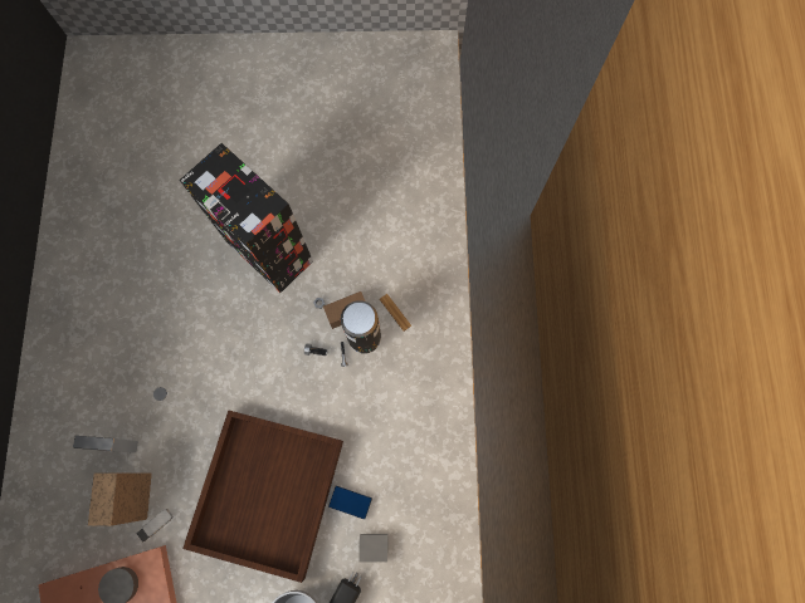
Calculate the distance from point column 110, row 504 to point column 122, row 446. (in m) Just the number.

0.106

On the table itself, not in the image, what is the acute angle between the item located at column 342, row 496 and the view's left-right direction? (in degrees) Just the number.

18

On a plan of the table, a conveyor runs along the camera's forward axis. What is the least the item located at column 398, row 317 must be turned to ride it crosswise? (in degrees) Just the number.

54

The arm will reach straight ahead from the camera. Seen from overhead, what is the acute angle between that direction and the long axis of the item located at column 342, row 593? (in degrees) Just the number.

30

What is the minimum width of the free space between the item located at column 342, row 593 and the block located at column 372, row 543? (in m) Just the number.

0.015

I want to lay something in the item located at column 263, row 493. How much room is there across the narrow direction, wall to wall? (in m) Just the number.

0.160

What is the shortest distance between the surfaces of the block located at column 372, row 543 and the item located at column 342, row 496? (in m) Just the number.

0.020

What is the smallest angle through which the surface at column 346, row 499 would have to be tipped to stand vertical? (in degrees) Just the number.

89

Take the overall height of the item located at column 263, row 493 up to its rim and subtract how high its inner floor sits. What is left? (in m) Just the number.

0.025

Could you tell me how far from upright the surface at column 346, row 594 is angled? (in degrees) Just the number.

89

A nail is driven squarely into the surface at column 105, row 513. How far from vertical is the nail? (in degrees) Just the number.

1

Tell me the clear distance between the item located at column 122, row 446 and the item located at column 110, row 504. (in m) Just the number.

0.030

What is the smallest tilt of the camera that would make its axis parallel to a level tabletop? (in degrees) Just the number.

75

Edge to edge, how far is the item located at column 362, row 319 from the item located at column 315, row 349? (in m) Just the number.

0.035

